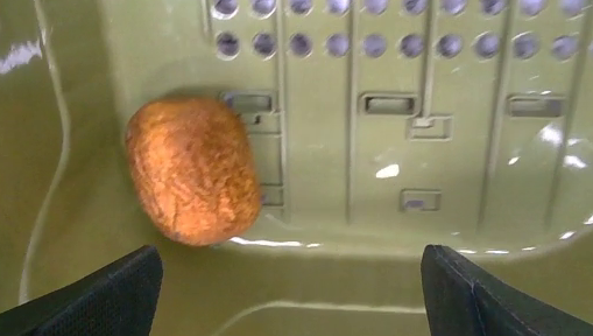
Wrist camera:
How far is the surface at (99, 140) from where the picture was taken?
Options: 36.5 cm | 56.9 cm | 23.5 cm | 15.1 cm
23.5 cm

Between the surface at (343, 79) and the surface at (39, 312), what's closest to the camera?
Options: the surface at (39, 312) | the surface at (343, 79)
the surface at (39, 312)

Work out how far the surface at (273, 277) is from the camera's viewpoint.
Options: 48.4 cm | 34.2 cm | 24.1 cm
24.1 cm

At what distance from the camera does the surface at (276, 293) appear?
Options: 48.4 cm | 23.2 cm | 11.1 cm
23.2 cm

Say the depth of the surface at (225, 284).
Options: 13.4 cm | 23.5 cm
23.5 cm

